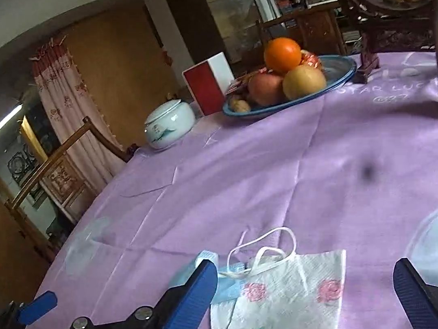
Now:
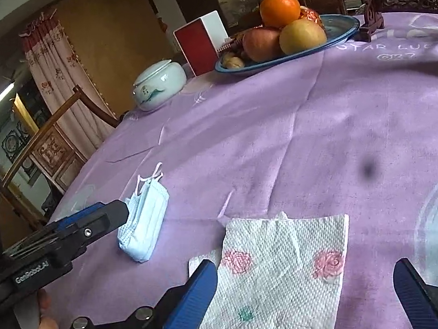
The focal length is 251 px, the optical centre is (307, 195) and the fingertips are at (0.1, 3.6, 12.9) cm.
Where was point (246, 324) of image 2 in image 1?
out of view
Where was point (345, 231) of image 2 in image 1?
[343, 263]
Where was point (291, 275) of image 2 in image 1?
[299, 300]
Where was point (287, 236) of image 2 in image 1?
[296, 269]
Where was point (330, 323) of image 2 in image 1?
out of view
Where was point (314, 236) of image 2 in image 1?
[318, 268]
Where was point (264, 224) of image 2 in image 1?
[276, 260]
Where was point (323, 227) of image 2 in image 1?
[325, 260]
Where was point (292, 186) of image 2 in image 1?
[298, 227]
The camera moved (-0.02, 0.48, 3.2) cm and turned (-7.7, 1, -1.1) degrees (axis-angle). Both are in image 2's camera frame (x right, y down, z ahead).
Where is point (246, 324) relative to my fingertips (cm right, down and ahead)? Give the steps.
Same point in image 1: out of view, so can't triangulate
Depth by eye ≈ 12.4 cm
Right of the camera ≈ -3.4 cm
Down from the camera ≈ 7.2 cm
From the fingertips = (right, down, depth) − fingertips = (-3.4, 7.2, 12.4) − (0.1, 3.6, 12.9) = (-3.5, 3.6, -0.5) cm
If I closed now, would that point be between the fingertips? no
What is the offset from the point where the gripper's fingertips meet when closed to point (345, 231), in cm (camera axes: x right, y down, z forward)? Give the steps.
Same point in image 1: (343, 263)
Lens distortion: small
Without the rotation = (343, 263) rotated by (7.7, -1, 1.1) degrees = (337, 228)
Parallax in x = 337 − 345 = -8 px, too small to triangulate
Depth by eye ≈ 13.8 cm
Right of the camera = (x − centre x) × depth / focal length = (345 − 307) × 13.8 / 251 = 2.1 cm
Down from the camera = (y − centre y) × depth / focal length = (231 − 195) × 13.8 / 251 = 2.0 cm
From the fingertips = (right, down, depth) − fingertips = (2.1, 2.0, 13.8) − (0.1, 3.6, 12.9) = (2.0, -1.6, 0.9) cm
If I closed now, would that point be between the fingertips? maybe
